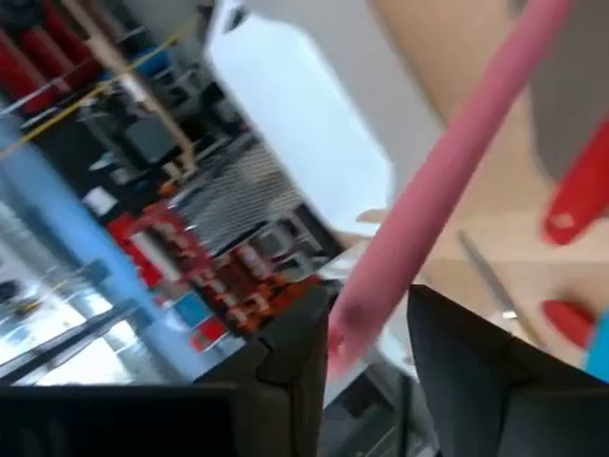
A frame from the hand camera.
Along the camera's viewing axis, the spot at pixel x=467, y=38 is 23.5 centimeters out.
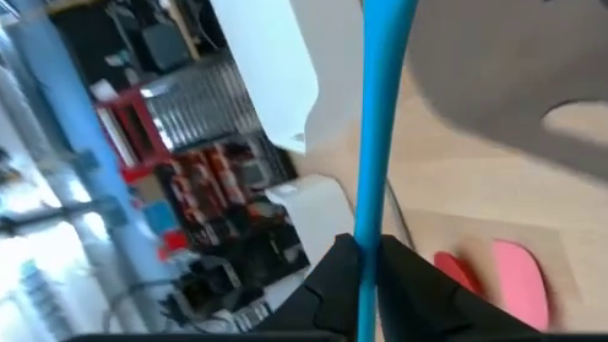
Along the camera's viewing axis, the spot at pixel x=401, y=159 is 35.6 centimeters out.
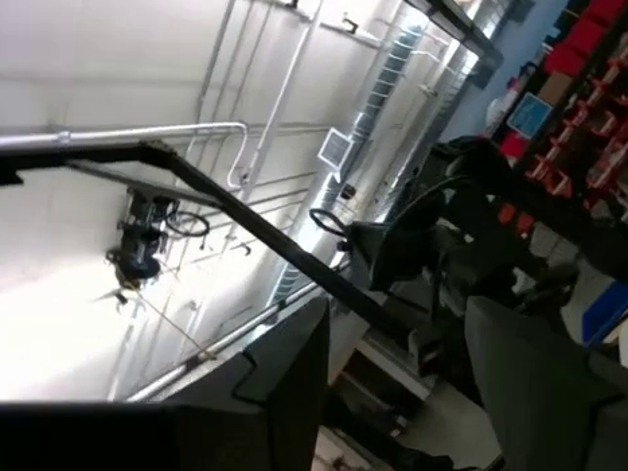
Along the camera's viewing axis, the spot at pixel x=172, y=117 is 287.3 centimeters out.
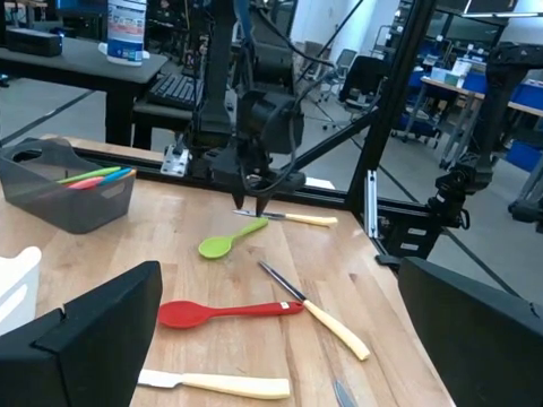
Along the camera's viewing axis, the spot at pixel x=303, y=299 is 52.2 centimeters out.
